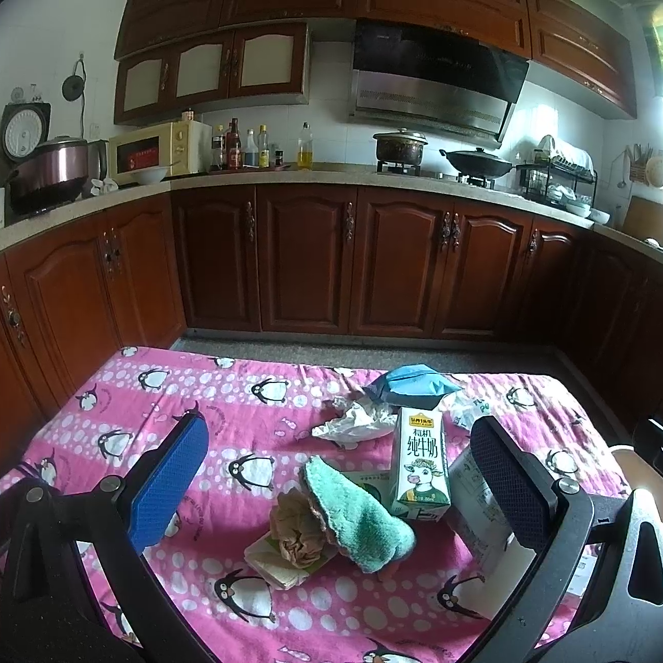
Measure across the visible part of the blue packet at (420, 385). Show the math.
Real span ~ 10.4 cm
Edge pixels: (375, 379), (454, 391)
Span in the image = sqrt((454 - 375)**2 + (391 - 379)**2) = 80 px
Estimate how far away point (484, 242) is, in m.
1.216
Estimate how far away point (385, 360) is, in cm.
142.6
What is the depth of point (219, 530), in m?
0.243
